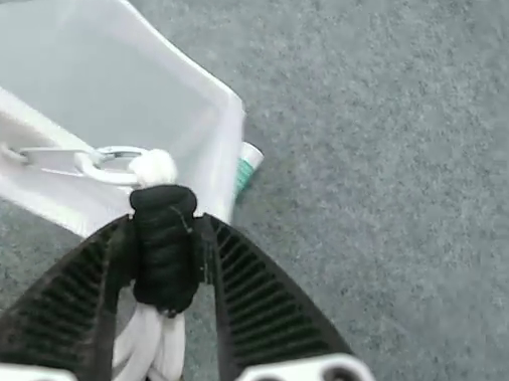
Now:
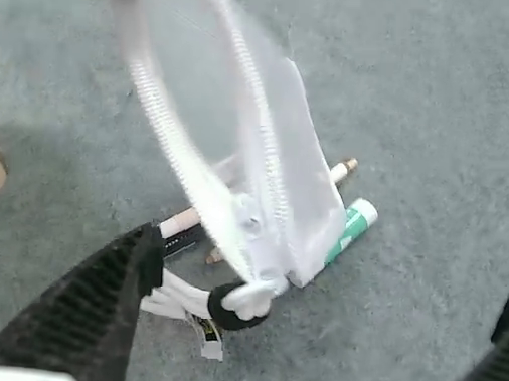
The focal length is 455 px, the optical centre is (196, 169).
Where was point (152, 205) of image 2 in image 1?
[41, 246]
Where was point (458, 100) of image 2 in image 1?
[343, 2]
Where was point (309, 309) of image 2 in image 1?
hidden
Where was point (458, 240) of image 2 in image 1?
[375, 160]
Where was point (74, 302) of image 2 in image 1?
on the gripper
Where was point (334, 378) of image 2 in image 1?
hidden
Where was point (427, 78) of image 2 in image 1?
out of view
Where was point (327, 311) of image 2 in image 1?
hidden
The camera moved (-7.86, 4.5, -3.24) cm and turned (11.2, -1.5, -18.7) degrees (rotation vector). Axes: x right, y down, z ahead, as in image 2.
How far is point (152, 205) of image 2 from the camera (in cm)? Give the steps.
Match in image 1: (41, 246)
Lens distortion: small
Without the rotation = (41, 246) rotated by (-11.2, 1.5, 18.7) degrees = (16, 284)
Shift in x = 16 - 152 = -136 px
Pixels from centre = 16 - 196 = -180 px
Depth = (focal length * move right - pixels from centre * move ahead) / shift = (455 * (-7.86) - (-180) * (-3.24)) / (-136) = (-3576.3 - 583.2) / (-136) = -4159.5 / (-136) = 30.6 cm
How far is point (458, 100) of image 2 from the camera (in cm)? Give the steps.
Match in image 1: (343, 2)
Lens distortion: small
Without the rotation = (343, 2) rotated by (-11.2, 1.5, 18.7) degrees = (380, 150)
Shift in x = 380 - 458 = -78 px
Pixels from centre = 380 - 196 = 184 px
Depth = (focal length * move right - pixels from centre * move ahead) / shift = (455 * (-7.86) - 184 * (-3.24)) / (-78) = (-3576.3 - (-596.16)) / (-78) = -2980.14 / (-78) = 38.2 cm
